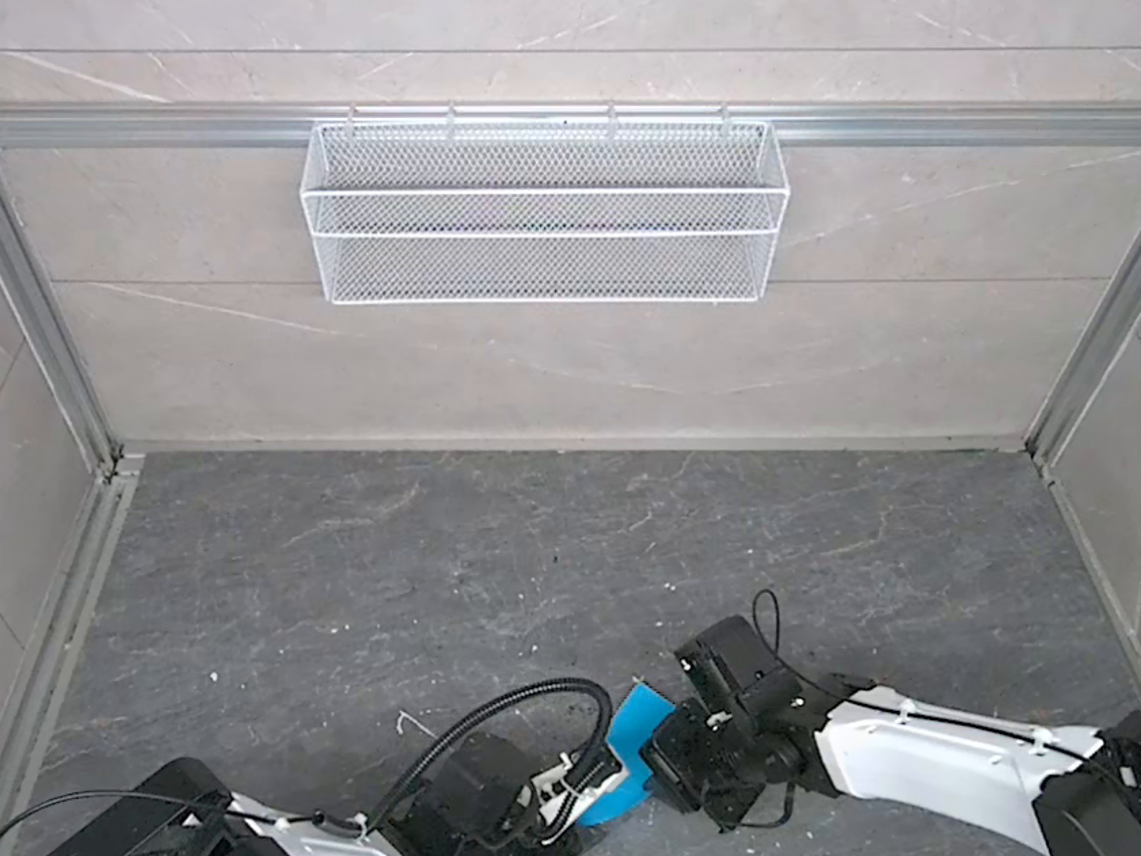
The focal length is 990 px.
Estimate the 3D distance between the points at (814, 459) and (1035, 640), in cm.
32.8
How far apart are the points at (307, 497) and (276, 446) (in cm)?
11.0
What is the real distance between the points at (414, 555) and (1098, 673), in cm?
74.2
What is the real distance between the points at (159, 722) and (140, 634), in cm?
11.5
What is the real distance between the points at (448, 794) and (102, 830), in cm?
27.5
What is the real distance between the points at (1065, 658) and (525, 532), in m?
0.597
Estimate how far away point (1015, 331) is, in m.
1.148
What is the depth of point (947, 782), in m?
0.577
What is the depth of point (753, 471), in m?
1.215
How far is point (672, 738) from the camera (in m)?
0.839
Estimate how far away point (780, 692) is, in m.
0.747
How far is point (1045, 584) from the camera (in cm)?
111.4
